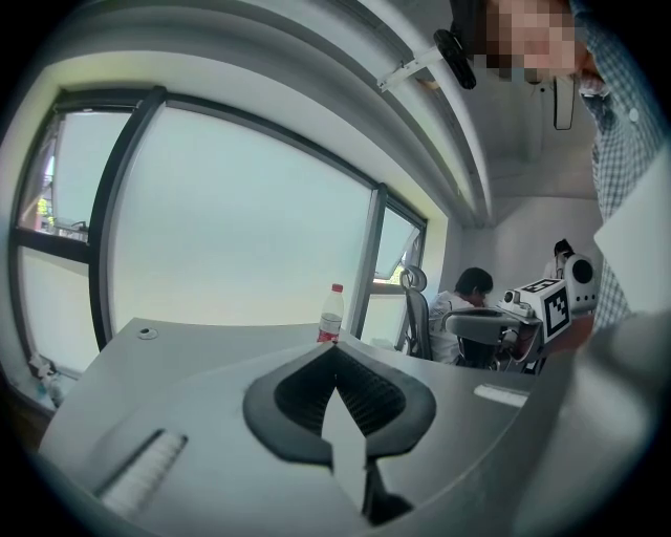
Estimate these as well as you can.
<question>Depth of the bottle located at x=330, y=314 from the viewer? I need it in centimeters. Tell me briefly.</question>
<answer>About 42.6 cm from the camera.</answer>
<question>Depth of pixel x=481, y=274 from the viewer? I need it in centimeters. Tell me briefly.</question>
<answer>About 78.5 cm from the camera.</answer>
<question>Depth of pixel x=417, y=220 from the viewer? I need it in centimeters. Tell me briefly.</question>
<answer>About 166.9 cm from the camera.</answer>
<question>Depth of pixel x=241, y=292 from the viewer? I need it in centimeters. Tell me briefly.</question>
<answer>About 78.9 cm from the camera.</answer>
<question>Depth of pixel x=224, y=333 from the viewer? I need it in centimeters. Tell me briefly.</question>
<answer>About 42.5 cm from the camera.</answer>
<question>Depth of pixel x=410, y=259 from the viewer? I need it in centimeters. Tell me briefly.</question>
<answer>About 190.2 cm from the camera.</answer>
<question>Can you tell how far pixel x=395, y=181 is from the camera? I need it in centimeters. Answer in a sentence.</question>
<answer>Its depth is about 114.3 cm.</answer>
